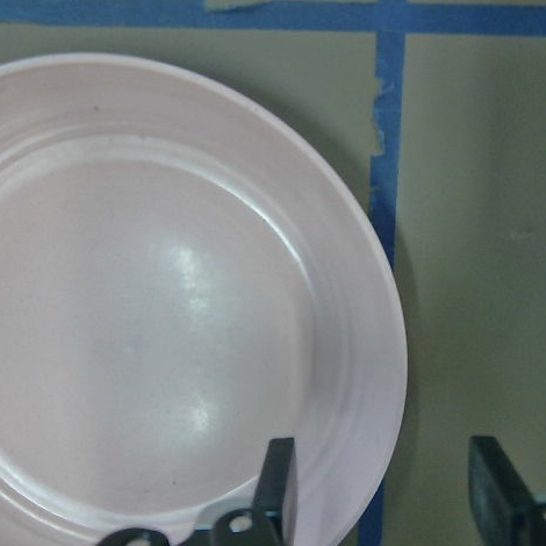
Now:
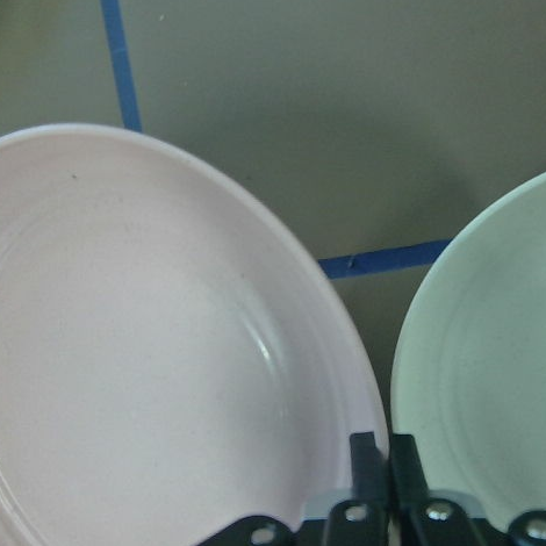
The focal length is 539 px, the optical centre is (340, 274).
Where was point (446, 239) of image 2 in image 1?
out of view
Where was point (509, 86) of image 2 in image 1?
out of view
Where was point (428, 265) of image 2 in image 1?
out of view
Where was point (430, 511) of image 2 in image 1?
on the gripper
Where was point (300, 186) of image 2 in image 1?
out of view
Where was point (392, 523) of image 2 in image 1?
on the gripper
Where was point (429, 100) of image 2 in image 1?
out of view
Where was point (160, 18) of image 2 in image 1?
out of view
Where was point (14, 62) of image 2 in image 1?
out of view
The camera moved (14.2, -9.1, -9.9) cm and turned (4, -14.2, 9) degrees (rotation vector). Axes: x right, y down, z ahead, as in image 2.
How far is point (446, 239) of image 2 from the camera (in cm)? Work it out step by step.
Match in image 1: out of view, so can't triangulate
Depth by eye ≈ 24.2 cm
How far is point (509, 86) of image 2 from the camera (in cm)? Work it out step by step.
Match in image 1: out of view, so can't triangulate
Depth by eye ≈ 22.8 cm
